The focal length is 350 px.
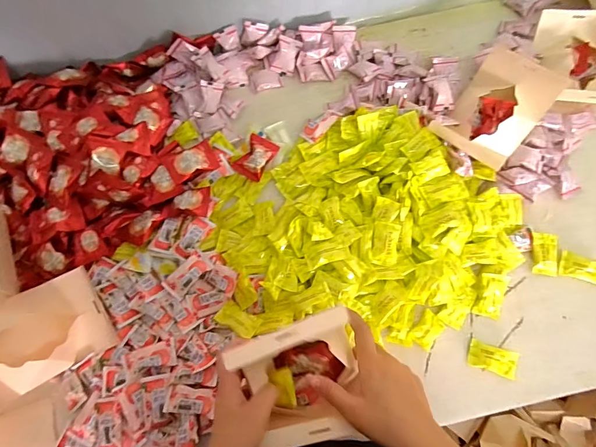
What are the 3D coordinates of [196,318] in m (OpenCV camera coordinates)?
(-0.153, 0.143, 0.532)

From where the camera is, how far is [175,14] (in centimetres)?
68.3

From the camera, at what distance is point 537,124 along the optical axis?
1.894 ft

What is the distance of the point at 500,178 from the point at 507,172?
0.065ft

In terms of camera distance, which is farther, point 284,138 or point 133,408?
point 284,138

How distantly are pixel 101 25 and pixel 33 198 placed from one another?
0.316 metres

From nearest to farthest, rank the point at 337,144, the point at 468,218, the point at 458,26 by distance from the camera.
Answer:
the point at 468,218 → the point at 337,144 → the point at 458,26

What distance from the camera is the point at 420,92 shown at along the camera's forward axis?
60.9cm

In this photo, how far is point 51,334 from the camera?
0.484 metres

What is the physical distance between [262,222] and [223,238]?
74 millimetres

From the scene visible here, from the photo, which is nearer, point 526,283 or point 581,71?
point 526,283

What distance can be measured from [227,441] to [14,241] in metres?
0.480

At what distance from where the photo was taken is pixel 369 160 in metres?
0.564

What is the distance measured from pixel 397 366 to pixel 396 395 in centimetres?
2.7

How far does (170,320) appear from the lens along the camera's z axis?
53.1 centimetres

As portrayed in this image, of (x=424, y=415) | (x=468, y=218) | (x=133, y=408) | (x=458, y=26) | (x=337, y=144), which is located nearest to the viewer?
(x=424, y=415)

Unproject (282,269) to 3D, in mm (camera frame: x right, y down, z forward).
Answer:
(-23, 69, 524)

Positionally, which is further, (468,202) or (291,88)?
(291,88)

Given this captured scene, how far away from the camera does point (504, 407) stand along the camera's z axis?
495 mm

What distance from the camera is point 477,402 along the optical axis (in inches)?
19.72

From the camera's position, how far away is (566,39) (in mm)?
624

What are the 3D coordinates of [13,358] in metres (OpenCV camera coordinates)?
(-0.367, 0.174, 0.455)

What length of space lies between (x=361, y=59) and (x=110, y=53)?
0.451 meters
